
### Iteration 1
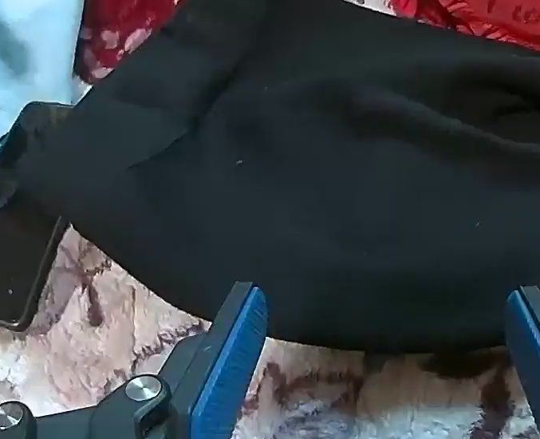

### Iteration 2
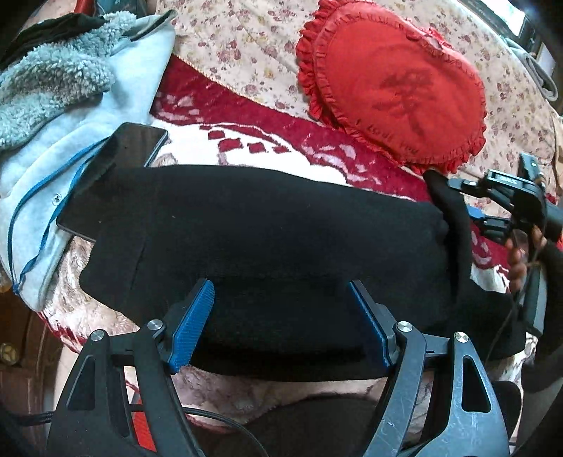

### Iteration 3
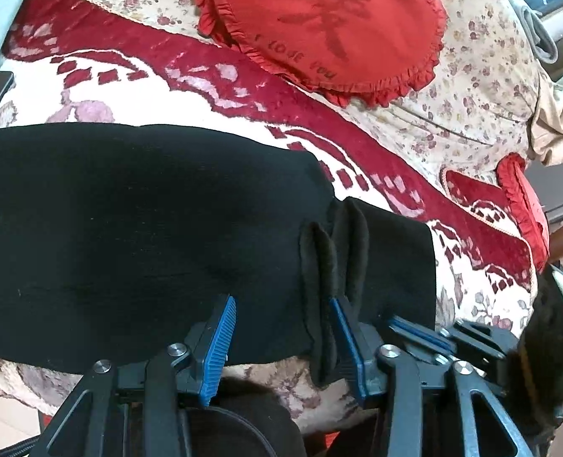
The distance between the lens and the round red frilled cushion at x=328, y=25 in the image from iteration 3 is 0.276 m.
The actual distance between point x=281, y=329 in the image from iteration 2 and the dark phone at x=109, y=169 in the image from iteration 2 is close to 0.228 m.
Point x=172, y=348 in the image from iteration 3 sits 0.076 m from the camera.
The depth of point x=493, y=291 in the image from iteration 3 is 0.444 m.
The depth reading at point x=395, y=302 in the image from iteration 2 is 0.150 m.
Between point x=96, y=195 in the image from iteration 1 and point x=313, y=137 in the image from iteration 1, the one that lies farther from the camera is point x=313, y=137 in the image from iteration 1.
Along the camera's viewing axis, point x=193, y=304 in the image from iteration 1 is 0.203 m out.
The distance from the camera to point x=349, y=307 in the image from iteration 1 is 0.193 m.
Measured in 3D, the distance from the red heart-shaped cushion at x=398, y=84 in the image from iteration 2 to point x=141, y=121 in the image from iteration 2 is 0.402 m.
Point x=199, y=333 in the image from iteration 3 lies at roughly 0.088 m from the camera.
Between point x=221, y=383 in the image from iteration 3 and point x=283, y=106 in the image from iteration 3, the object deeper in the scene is point x=283, y=106 in the image from iteration 3.
